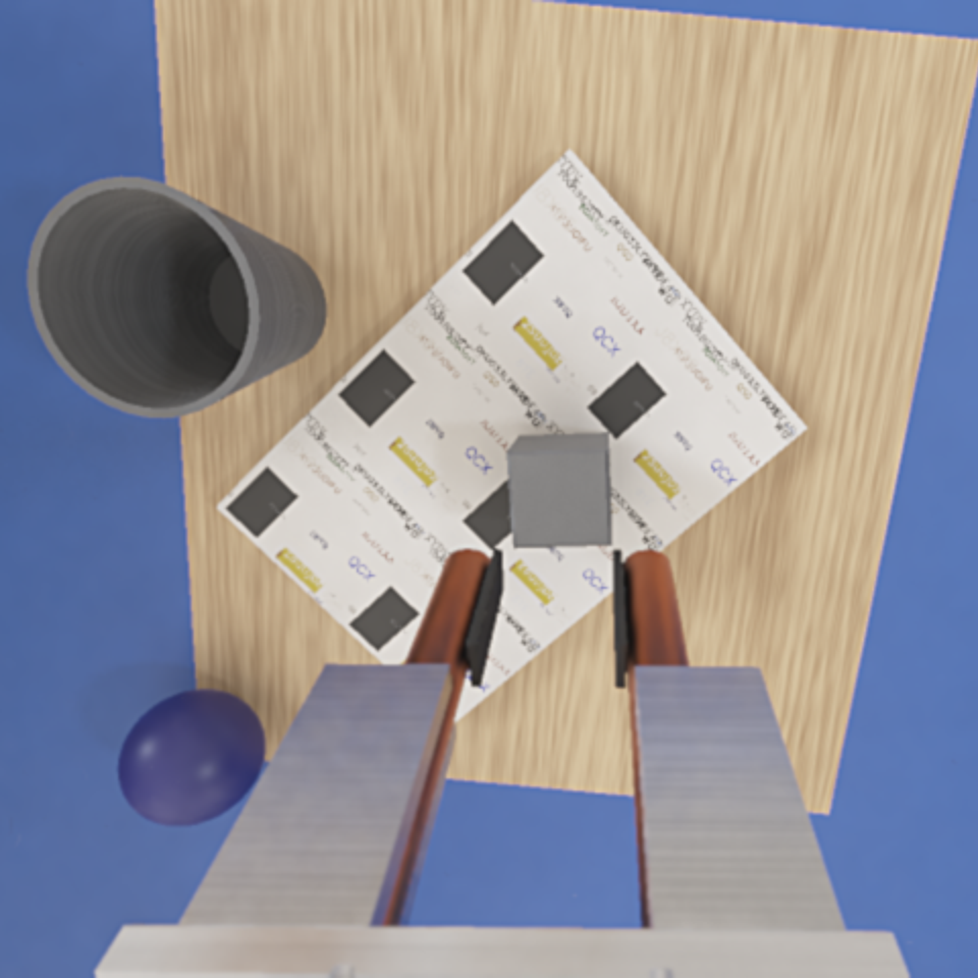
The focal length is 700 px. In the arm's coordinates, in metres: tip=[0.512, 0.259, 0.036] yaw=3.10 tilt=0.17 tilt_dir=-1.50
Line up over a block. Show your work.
Block: pixel (561, 490)
Spot straight below the gripper: (575, 487)
Offset right in the picture ~ -0.005 m
Offset up in the picture ~ -0.001 m
Picture right, in the arm's axes = (cos(yaw), sin(yaw)) = (cos(3.10), sin(3.10)) = (-0.999, 0.042)
Picture up, in the arm's axes = (-sin(yaw), cos(yaw)) = (-0.042, -0.999)
Move = offset right * picture right + offset up * picture up = -0.005 * (-0.999, 0.042) + (-0.001) * (-0.042, -0.999) = (0.005, 0.001) m
Target = tip + move = (0.512, 0.259) + (0.005, 0.001) = (0.517, 0.260) m
Length of the move = sqrt(0.005**2 + 0.001**2) = 0.005 m
Lined up before the move (within 0.02 m)? 0.005 < 0.02, so yes
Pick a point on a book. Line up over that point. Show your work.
Book: pixel (487, 379)
Spot straight below the gripper: (575, 487)
Offset right in the picture ~ -0.038 m
Offset up in the picture ~ 0.035 m
Picture right, in the arm's axes = (cos(yaw), sin(yaw)) = (cos(3.10), sin(3.10)) = (-0.999, 0.042)
Picture up, in the arm's axes = (-sin(yaw), cos(yaw)) = (-0.042, -0.999)
Move = offset right * picture right + offset up * picture up = -0.038 * (-0.999, 0.042) + 0.035 * (-0.042, -0.999) = (0.036, -0.037) m
Target = tip + move = (0.512, 0.259) + (0.036, -0.037) = (0.548, 0.222) m
Length of the move = sqrt(0.036**2 + (-0.037)**2) = 0.052 m
Lined up before the move (within 0.02 m)? 0.052 >= 0.02, so no
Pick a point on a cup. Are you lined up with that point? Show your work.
Cup: pixel (166, 298)
Spot straight below the gripper: (575, 487)
Offset right in the picture ~ -0.154 m
Offset up in the picture ~ 0.067 m
Picture right, in the arm's axes = (cos(yaw), sin(yaw)) = (cos(3.10), sin(3.10)) = (-0.999, 0.042)
Picture up, in the arm's axes = (-sin(yaw), cos(yaw)) = (-0.042, -0.999)
Move = offset right * picture right + offset up * picture up = -0.154 * (-0.999, 0.042) + 0.067 * (-0.042, -0.999) = (0.151, -0.073) m
Target = tip + move = (0.512, 0.259) + (0.151, -0.073) = (0.663, 0.186) m
Length of the move = sqrt(0.151**2 + (-0.073)**2) = 0.168 m
Lined up (within 0.02 m)? 0.168 >= 0.02, so no
